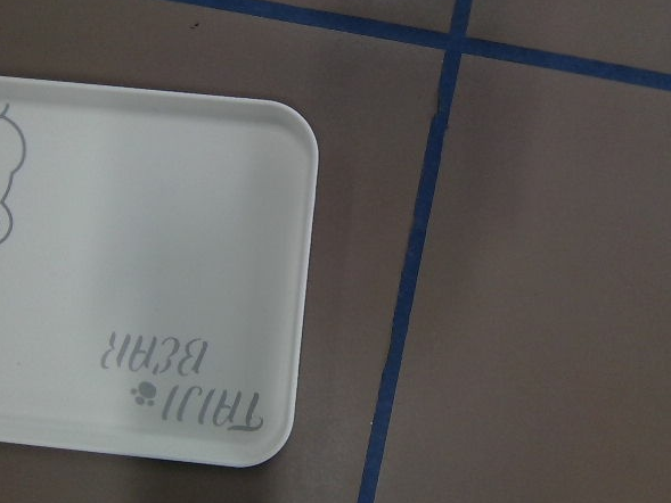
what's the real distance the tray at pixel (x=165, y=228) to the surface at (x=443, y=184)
0.18 m
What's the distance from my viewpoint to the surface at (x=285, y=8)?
0.32 m
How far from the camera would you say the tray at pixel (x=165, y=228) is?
0.33 m
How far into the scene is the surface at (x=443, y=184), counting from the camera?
0.33 m
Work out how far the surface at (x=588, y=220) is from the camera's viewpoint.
0.33 m
